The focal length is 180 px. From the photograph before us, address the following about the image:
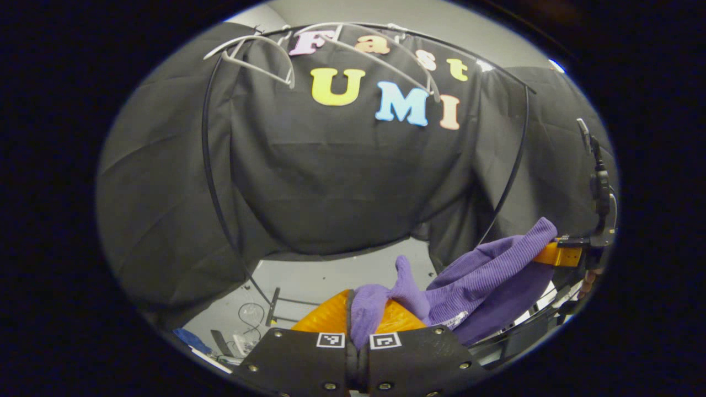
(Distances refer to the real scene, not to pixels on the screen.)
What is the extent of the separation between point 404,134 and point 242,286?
1637 millimetres

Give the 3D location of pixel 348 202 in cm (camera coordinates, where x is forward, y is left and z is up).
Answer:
(117.5, 3.0, -0.8)

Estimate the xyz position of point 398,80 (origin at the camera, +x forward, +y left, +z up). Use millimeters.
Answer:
(873, -300, 898)

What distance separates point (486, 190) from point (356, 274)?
3.922 feet

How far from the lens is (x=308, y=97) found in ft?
2.852

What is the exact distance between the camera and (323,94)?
898mm

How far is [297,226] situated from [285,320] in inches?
29.05

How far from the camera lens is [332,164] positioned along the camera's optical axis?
3.462ft

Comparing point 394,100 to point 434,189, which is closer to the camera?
point 394,100

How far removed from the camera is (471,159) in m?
1.014

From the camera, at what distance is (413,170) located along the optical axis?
1.161 metres

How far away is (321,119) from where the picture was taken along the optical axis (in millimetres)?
943

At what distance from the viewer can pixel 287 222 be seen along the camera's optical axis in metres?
1.158

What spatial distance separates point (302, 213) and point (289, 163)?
38.7 cm

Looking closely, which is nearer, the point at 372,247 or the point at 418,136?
the point at 418,136

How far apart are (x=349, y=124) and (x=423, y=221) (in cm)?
107.9

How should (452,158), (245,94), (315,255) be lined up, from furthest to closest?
(315,255), (452,158), (245,94)

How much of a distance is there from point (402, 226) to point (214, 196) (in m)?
1.330

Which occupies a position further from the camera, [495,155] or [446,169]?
[446,169]

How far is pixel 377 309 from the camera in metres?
0.090

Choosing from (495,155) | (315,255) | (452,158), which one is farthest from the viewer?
(315,255)

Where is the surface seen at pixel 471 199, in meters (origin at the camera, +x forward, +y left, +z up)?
(1.202, -0.963, 0.016)

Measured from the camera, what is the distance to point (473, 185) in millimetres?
1147
